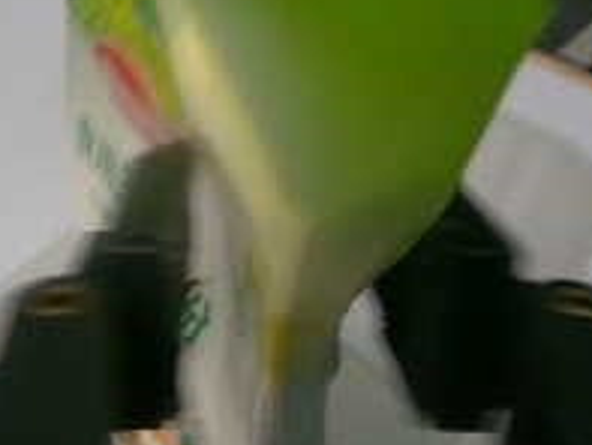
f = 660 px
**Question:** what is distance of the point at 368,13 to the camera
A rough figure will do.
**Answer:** 7 cm

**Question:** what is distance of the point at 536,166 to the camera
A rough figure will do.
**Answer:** 33 cm

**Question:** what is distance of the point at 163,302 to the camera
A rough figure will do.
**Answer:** 8 cm

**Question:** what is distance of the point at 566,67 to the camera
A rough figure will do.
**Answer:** 39 cm

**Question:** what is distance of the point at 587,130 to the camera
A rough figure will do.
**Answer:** 35 cm

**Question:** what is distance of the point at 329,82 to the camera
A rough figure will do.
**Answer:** 7 cm

